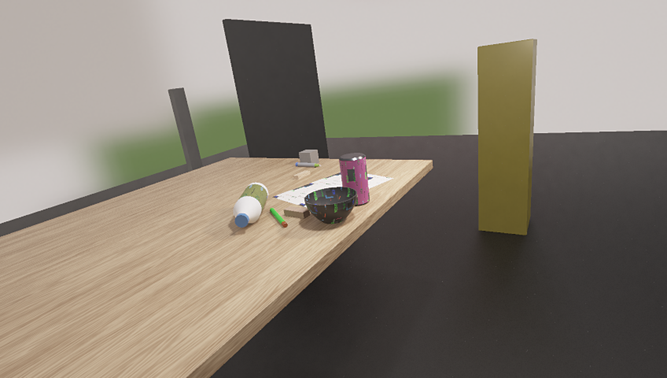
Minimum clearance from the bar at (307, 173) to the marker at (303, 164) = 8 cm
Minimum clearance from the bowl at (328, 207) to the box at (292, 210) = 2 cm
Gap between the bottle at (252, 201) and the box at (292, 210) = 5 cm
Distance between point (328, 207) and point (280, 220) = 14 cm
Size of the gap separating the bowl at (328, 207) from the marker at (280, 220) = 6 cm
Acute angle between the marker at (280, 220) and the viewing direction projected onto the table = 21 deg
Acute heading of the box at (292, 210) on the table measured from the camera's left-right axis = 35 deg
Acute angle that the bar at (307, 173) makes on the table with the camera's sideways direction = 54 deg
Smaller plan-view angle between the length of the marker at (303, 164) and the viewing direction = 53 deg
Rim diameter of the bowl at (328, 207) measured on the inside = 12 cm
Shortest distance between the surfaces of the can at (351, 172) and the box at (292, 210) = 10 cm
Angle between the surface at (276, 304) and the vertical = 1 deg
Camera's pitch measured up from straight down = 72 deg
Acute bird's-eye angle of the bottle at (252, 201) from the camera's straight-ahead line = 1 deg
